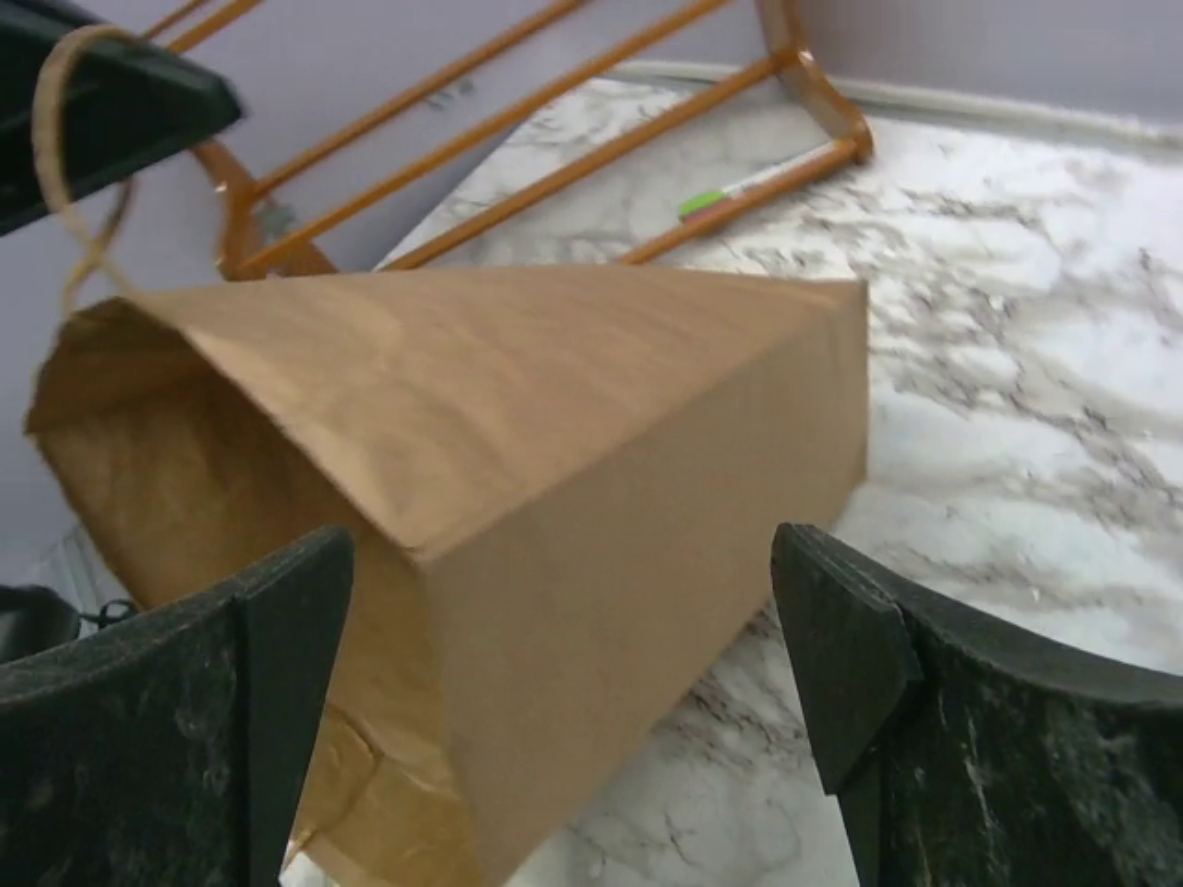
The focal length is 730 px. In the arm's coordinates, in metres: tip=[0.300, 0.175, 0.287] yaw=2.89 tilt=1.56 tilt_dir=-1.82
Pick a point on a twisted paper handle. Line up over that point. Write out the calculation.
Twisted paper handle: at (67, 54)
Going straight down, the gripper lands at: (796, 811)
Error right in the picture: about -0.111 m
Error up in the picture: about 0.131 m
Picture right, in the arm's axes = (cos(yaw), sin(yaw)) = (cos(2.89), sin(2.89)) = (-0.969, 0.249)
Picture up, in the arm's axes = (-sin(yaw), cos(yaw)) = (-0.249, -0.969)
Move = error right * picture right + error up * picture up = -0.111 * (-0.969, 0.249) + 0.131 * (-0.249, -0.969) = (0.075, -0.155) m
Target = tip + move = (0.300, 0.175) + (0.075, -0.155) = (0.375, 0.020) m
Distance to move = sqrt(0.075^2 + (-0.155)^2) = 0.172 m
Lined up before the move (within 0.02 m)? 0.172 >= 0.02, so no
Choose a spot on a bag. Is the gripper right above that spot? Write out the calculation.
Bag: at (561, 457)
Going straight down, the gripper lands at: (796, 811)
Error right in the picture: about -0.014 m
Error up in the picture: about 0.046 m
Picture right, in the arm's axes = (cos(yaw), sin(yaw)) = (cos(2.89), sin(2.89)) = (-0.969, 0.249)
Picture up, in the arm's axes = (-sin(yaw), cos(yaw)) = (-0.249, -0.969)
Move = error right * picture right + error up * picture up = -0.014 * (-0.969, 0.249) + 0.046 * (-0.249, -0.969) = (0.002, -0.048) m
Target = tip + move = (0.300, 0.175) + (0.002, -0.048) = (0.302, 0.127) m
Distance to move = sqrt(0.002^2 + (-0.048)^2) = 0.048 m
Lined up (within 0.02 m)? 0.048 >= 0.02, so no
